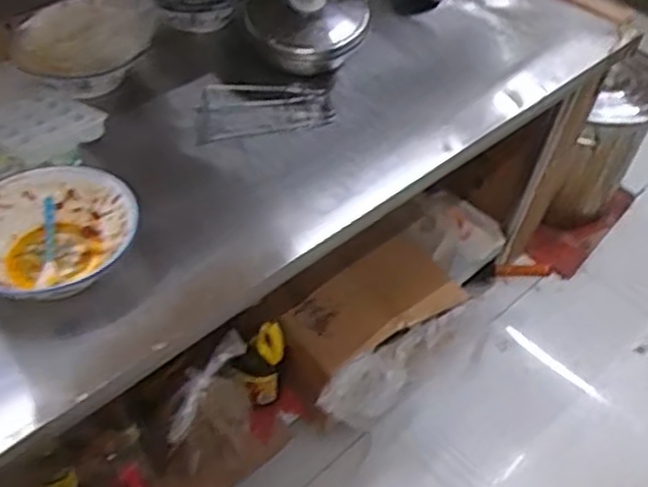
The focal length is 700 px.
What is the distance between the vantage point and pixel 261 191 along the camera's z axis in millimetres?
1026

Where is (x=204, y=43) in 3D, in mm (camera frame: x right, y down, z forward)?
(-220, -366, 1284)

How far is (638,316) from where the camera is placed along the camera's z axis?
1943 mm

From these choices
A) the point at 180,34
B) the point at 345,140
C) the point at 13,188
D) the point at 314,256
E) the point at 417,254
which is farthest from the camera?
the point at 417,254

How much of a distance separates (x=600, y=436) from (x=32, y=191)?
142.7 centimetres

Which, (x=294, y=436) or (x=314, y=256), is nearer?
(x=314, y=256)

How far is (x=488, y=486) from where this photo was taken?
63.70 inches

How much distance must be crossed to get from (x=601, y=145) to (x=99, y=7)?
1342 mm

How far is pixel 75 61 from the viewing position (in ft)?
3.598

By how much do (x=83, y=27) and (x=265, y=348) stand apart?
2.137 feet

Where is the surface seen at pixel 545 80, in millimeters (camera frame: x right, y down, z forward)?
(398, -294, 1275)

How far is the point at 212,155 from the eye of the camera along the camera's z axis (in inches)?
43.81

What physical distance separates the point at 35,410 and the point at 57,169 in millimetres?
331

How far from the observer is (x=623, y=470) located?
167.9 cm

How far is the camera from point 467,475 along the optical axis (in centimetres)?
161.9

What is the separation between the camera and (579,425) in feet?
5.660

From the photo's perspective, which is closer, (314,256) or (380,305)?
(314,256)

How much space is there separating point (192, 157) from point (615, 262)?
1.428 meters

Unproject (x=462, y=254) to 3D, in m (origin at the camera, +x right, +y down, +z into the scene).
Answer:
(0.346, 0.028, 1.773)

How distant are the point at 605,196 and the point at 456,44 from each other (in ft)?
3.108

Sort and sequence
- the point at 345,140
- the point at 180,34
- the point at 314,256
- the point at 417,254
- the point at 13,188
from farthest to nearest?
the point at 417,254 > the point at 180,34 > the point at 345,140 > the point at 314,256 > the point at 13,188

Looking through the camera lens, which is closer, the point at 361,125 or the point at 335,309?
the point at 361,125

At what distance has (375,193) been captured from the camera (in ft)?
3.505
